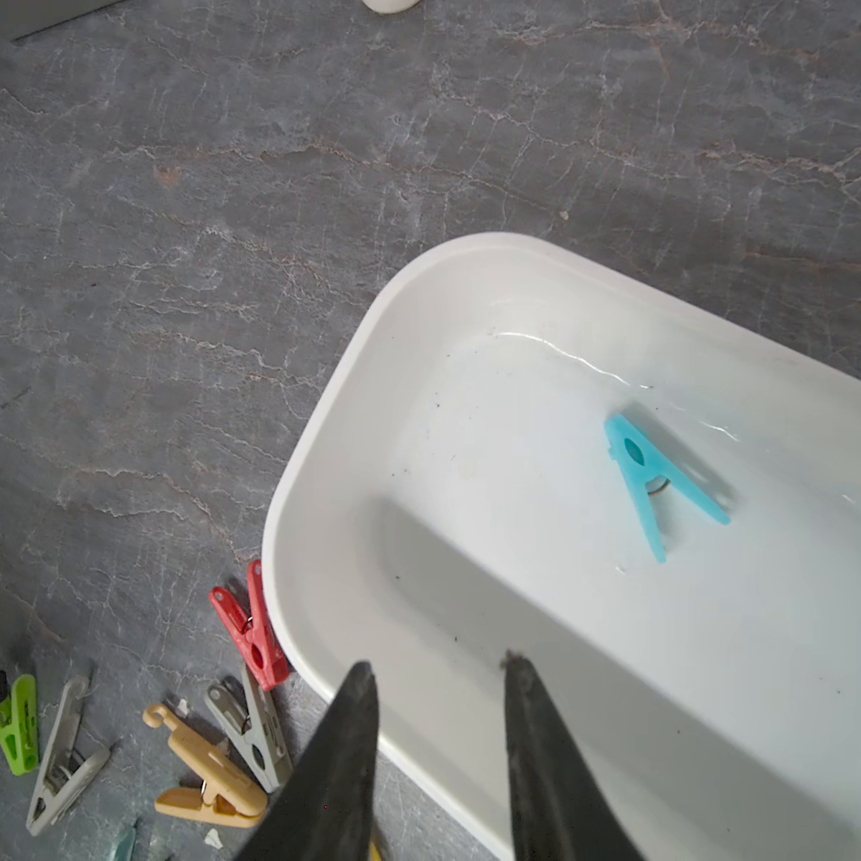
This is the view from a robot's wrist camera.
Operator: Determine how far the end effector tips are from the light blue clothespin at (656,476). A rough figure will do. Tell me briefly.
Robot: 134 mm, roughly.
Operator: Give the along-axis distance from the fingertip plane to the storage box at (327,419). A rough figure will do. Tell me briefly.
Robot: 95 mm forward.
Operator: You're looking through the wrist camera. How would you move to aim straight at the storage box at (327,419)? A rough figure will do. Tell me briefly.
Robot: Needs 38 mm left and 9 mm up to point at the storage box at (327,419).
